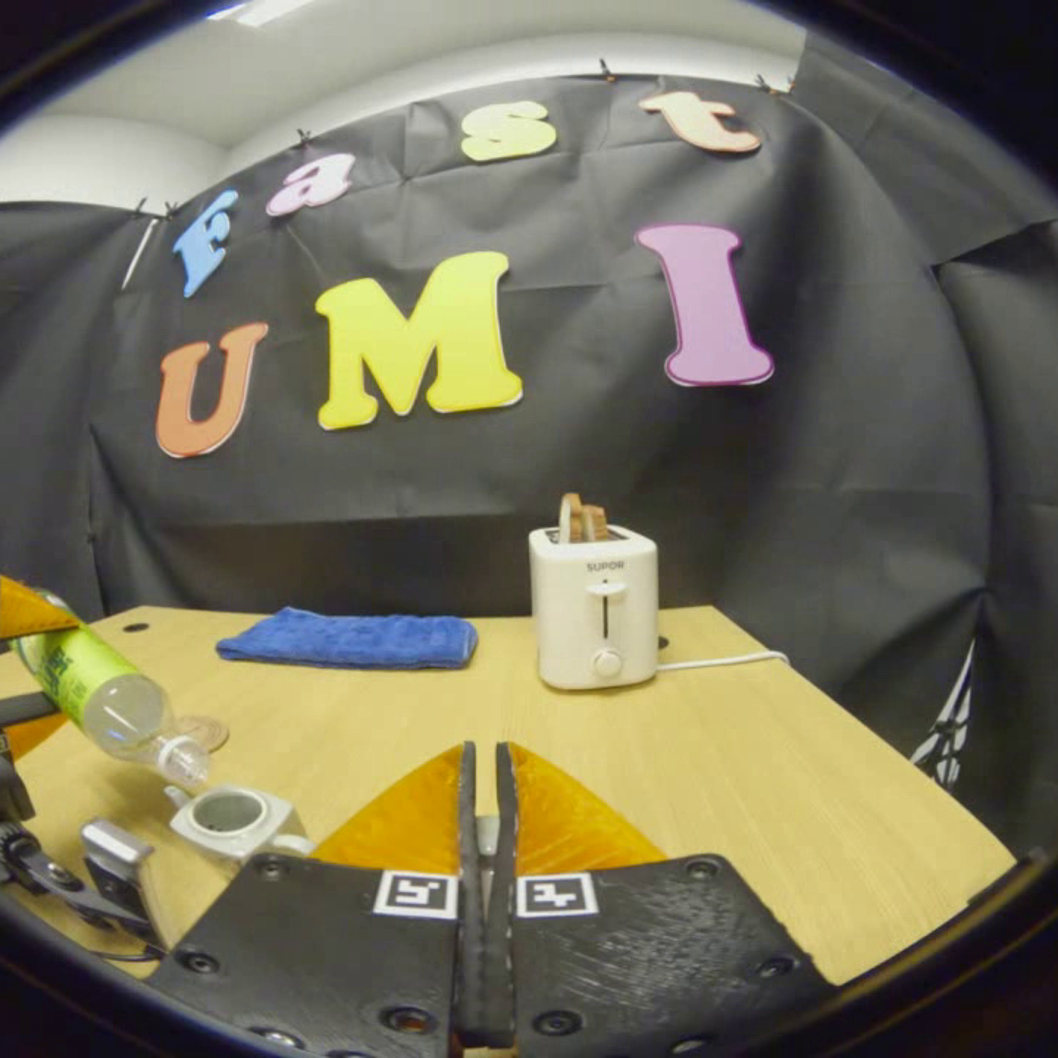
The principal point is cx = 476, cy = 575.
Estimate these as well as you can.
(1) in camera coordinates (x right, y down, z forward), what is the position of the open teapot? use mm.
Solution: -145, 156, 212
(2) quick one: x, y, z of the white toaster from the camera in mm? axes x right, y down, z forward.
Solution: 110, 33, 465
